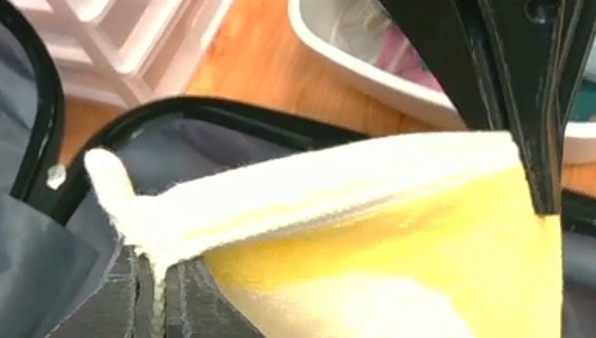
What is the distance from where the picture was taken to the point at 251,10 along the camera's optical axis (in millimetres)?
650

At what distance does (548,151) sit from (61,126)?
33.5cm

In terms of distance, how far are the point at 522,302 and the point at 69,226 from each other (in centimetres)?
31.3

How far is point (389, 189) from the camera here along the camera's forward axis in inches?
6.81

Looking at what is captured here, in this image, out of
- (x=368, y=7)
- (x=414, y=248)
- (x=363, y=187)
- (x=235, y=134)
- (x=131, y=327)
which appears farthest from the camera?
(x=368, y=7)

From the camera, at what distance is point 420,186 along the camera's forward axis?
0.182 metres

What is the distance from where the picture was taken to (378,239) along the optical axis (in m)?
0.183

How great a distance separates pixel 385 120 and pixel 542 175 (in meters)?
0.326

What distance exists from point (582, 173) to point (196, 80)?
0.322 metres

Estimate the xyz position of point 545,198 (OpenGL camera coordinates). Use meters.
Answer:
(0.076, -0.009, -0.231)

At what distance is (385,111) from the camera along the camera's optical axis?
0.553 m

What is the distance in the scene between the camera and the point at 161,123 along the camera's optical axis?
468mm

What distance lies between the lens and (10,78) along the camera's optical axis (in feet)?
1.447

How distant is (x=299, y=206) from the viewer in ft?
0.503

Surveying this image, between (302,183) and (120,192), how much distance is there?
4.3 cm

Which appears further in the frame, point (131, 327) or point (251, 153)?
point (251, 153)

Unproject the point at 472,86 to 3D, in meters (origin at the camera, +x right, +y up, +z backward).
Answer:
(0.051, 0.025, -0.216)

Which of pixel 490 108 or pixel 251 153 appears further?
pixel 251 153

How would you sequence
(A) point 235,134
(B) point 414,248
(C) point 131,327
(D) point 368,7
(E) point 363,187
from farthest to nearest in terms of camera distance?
(D) point 368,7 → (A) point 235,134 → (B) point 414,248 → (E) point 363,187 → (C) point 131,327

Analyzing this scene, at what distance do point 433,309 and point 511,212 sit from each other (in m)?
0.041

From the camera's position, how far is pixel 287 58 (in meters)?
0.608

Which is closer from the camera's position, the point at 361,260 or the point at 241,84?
the point at 361,260

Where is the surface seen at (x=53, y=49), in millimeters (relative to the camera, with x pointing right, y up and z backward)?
(-211, 104, -554)
